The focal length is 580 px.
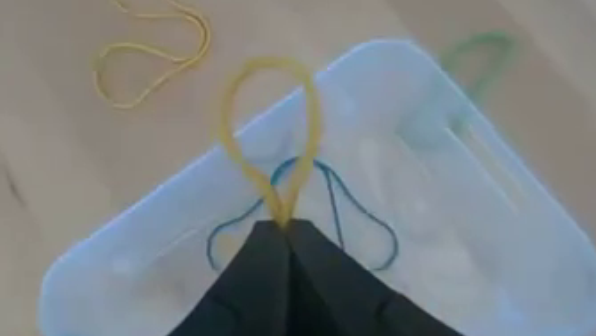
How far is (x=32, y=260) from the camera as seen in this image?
304 mm

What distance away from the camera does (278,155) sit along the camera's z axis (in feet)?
1.02

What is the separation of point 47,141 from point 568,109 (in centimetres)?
28.2

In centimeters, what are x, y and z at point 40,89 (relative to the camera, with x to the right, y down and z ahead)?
(-15.1, -4.6, 32.1)

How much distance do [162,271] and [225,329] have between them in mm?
248

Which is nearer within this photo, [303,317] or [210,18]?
[303,317]

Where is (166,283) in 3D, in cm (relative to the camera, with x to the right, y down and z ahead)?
(-7.0, 6.1, 29.9)

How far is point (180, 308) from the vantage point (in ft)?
0.97

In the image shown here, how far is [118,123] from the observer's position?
1.043 feet

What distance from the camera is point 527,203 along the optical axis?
0.31m

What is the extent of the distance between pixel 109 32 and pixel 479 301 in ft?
0.81

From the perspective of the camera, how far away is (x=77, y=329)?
296 mm

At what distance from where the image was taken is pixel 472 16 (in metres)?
0.33

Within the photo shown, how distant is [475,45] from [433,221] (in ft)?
0.32

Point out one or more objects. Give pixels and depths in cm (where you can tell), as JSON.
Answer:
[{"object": "bin", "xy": [499, 201], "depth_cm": 30.9}, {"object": "yellow rubber band", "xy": [271, 130]}]

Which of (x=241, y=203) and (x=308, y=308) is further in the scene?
(x=241, y=203)

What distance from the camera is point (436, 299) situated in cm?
30.0

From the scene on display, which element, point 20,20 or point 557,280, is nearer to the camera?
point 557,280
